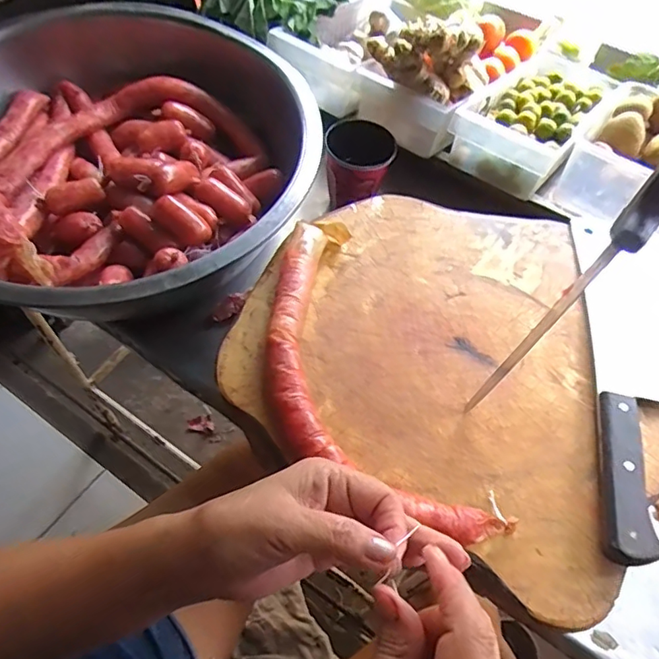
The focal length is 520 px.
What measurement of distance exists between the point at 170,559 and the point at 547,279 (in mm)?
442

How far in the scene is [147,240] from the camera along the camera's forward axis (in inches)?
22.36

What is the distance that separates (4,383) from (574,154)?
51.30 inches

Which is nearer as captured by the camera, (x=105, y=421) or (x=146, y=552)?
(x=146, y=552)

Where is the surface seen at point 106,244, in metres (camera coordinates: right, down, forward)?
(-0.235, -0.088, 0.542)

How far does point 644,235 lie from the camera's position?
28.6cm

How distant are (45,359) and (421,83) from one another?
3.865ft

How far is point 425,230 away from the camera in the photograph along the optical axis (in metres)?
0.561

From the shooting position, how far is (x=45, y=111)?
67.6 cm

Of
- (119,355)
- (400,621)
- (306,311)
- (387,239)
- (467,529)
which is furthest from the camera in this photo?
(119,355)

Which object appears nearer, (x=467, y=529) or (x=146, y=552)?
(x=146, y=552)

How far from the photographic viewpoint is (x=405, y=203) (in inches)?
23.01

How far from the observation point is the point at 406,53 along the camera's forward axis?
0.617 m

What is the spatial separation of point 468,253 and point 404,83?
0.778 ft

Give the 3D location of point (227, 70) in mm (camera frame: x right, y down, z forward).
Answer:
(-135, -334, 702)

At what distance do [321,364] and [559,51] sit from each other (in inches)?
25.58

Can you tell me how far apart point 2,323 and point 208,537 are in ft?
4.087

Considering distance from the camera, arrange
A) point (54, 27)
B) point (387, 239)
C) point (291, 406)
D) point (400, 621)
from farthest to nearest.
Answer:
point (54, 27) > point (387, 239) > point (291, 406) > point (400, 621)

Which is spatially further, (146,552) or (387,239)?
(387,239)

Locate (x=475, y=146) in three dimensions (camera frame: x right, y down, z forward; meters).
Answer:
(0.174, -0.216, 0.657)

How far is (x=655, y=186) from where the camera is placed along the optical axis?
287mm

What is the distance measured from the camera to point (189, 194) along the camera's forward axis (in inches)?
23.01

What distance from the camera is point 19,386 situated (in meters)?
1.296
